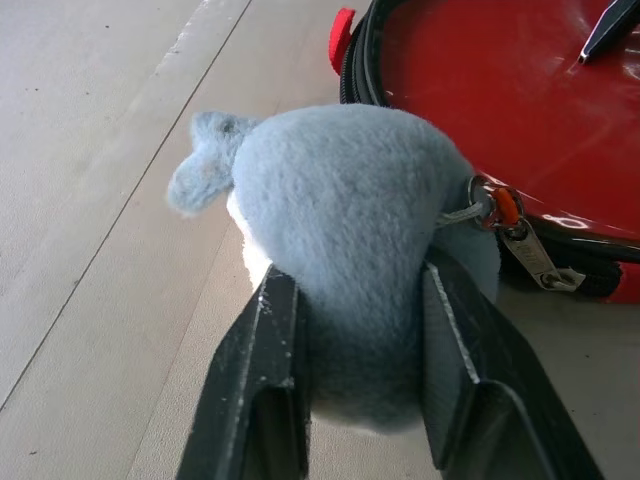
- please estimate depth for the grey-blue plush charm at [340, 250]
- Along the camera's viewing axis, the grey-blue plush charm at [340, 250] is 69 mm out.
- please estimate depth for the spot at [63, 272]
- Along the camera's viewing axis, the spot at [63, 272] is 127 mm out.
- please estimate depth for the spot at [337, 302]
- Along the camera's viewing axis, the spot at [337, 302] is 69 mm out.
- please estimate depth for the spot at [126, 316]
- Along the camera's viewing axis, the spot at [126, 316] is 122 mm out.
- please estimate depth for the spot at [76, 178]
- Along the camera's viewing axis, the spot at [76, 178] is 144 mm out.
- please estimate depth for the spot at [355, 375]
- Along the camera's viewing axis, the spot at [355, 375] is 72 mm out.
